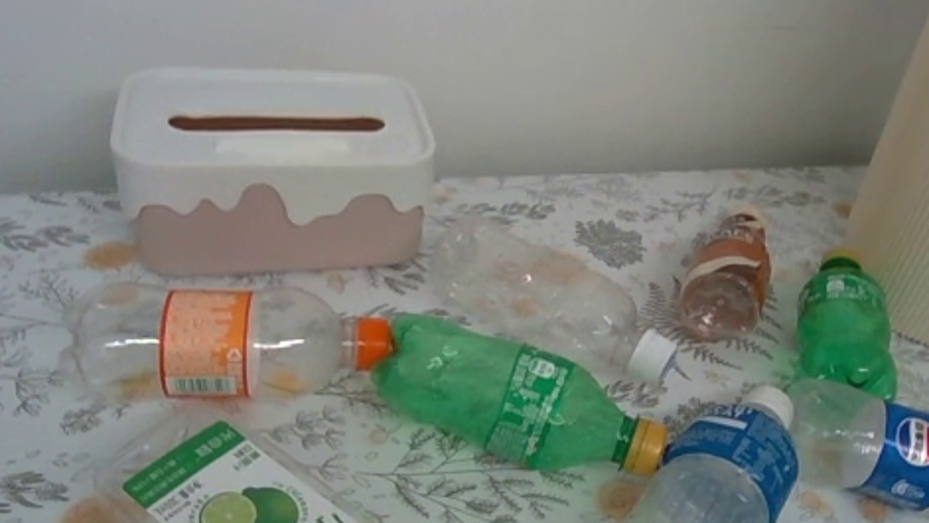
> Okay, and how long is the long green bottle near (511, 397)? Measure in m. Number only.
0.157
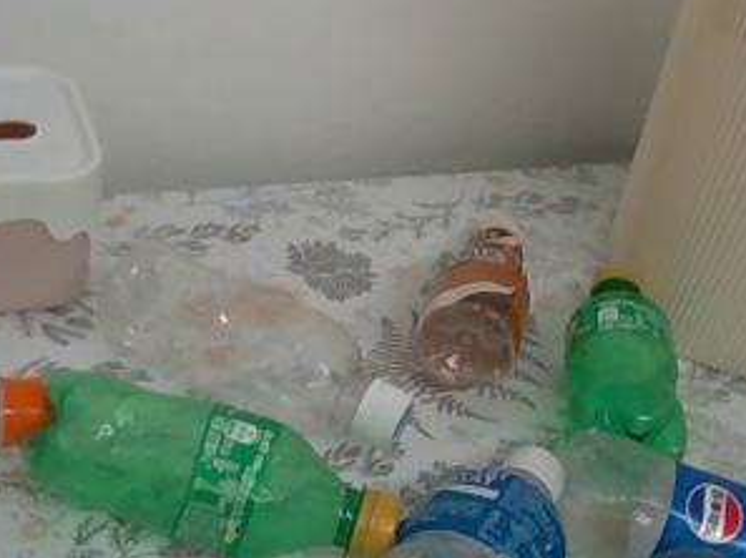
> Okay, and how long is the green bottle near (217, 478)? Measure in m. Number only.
0.157
